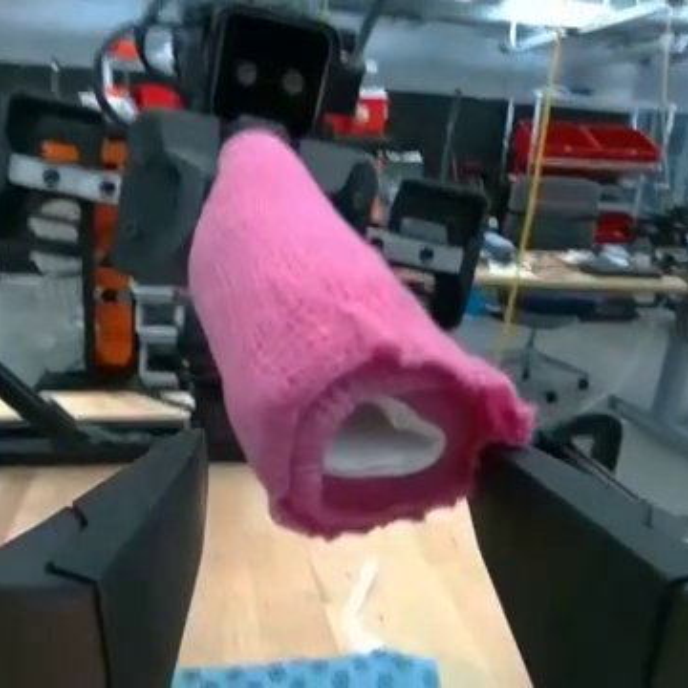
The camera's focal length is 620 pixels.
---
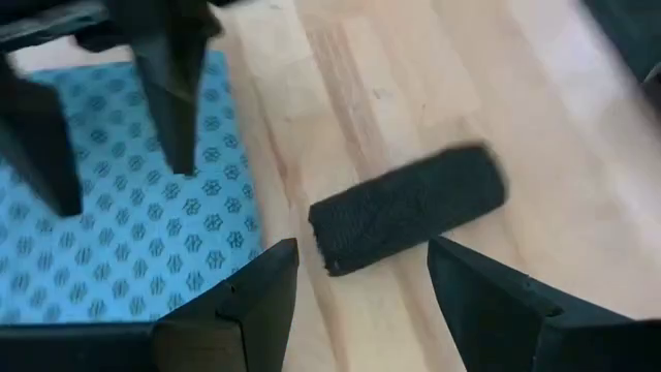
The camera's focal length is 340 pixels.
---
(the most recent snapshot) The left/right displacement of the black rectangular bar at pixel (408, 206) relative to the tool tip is 3 cm right.
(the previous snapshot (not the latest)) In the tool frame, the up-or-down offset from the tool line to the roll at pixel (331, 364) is 2 cm up.
